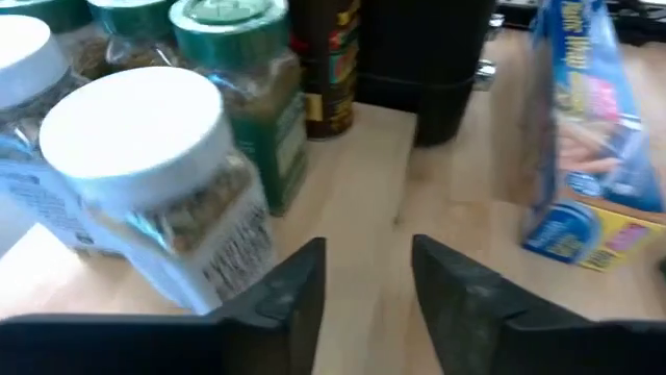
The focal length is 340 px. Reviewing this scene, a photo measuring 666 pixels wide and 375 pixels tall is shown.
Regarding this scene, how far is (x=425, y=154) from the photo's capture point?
11.62 inches

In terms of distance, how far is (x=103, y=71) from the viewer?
6.05 inches

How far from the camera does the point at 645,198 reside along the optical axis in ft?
0.629

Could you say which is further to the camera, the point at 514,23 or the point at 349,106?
the point at 514,23

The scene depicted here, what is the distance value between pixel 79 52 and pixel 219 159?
11.0 cm

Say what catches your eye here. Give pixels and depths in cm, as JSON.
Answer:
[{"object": "green-lidded jar", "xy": [239, 94], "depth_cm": 13.3}, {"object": "white-lidded jar", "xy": [146, 178], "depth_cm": 8.0}]

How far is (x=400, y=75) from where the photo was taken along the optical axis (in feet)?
0.820

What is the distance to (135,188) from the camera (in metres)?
0.081

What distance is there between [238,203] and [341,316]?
82 mm

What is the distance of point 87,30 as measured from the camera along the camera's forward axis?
0.145 m

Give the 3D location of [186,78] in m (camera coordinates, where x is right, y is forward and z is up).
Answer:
(-0.044, 0.099, 0.033)

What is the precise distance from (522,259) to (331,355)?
15.6 centimetres

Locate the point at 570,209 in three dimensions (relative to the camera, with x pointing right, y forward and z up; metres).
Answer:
(0.138, 0.196, -0.012)

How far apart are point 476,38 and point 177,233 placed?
231 millimetres

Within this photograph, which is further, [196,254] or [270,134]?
[270,134]

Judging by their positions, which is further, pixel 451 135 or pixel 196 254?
pixel 451 135

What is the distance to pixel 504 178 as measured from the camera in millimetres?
278

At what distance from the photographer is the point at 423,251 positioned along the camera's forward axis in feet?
0.302
